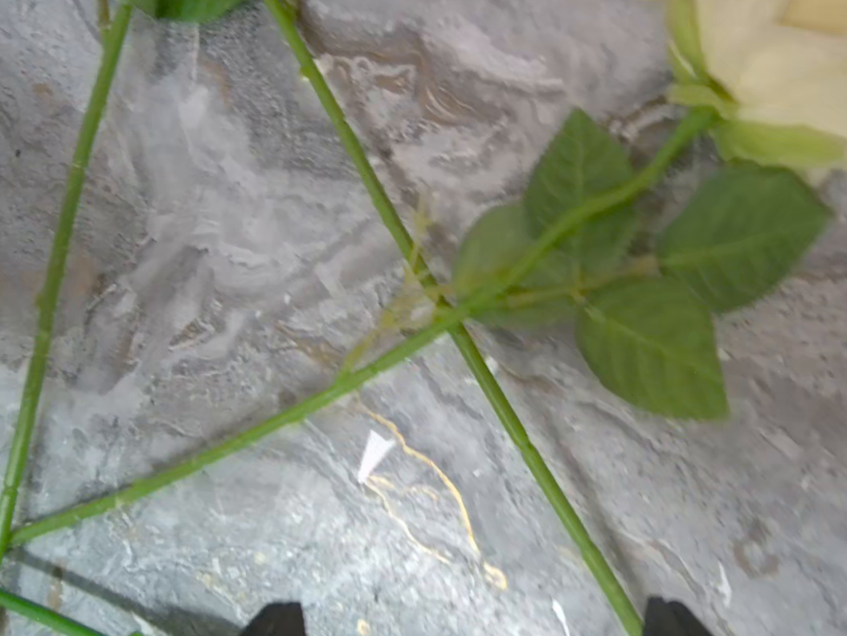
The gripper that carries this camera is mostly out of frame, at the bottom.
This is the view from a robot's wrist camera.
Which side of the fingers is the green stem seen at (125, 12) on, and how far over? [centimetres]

Left by 13 cm

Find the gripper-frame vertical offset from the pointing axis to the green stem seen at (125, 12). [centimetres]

Up by 9 cm

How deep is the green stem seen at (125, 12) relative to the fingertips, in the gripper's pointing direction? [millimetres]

Roughly 166 mm

